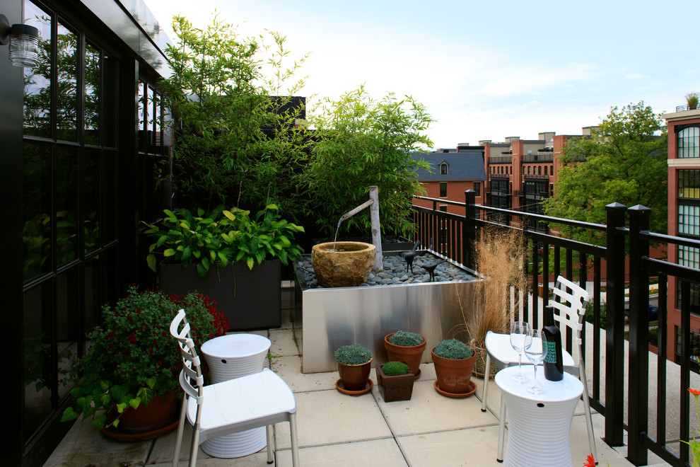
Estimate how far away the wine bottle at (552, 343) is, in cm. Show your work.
Opposite edges: (549, 305), (554, 381)
True size ≈ 31.0 cm
Size in the image = √((554 - 549)² + (381 - 305)²) = 76 px
Focal length ≈ 490 px
Depth = focal length × true size / size in the image = 490 × 31.0 / 76 = 199.9 cm
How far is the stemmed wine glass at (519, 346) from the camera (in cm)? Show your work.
Opposite edges: (521, 321), (521, 383)
True size ≈ 26.4 cm
Size in the image = 383 - 321 = 62 px
Depth = focal length × true size / size in the image = 490 × 26.4 / 62 = 208.6 cm
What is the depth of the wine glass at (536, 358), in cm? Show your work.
Opposite edges: (534, 337), (537, 394)
True size ≈ 23.4 cm
Size in the image = √((537 - 534)² + (394 - 337)²) = 57 px
Depth = focal length × true size / size in the image = 490 × 23.4 / 57 = 201.2 cm
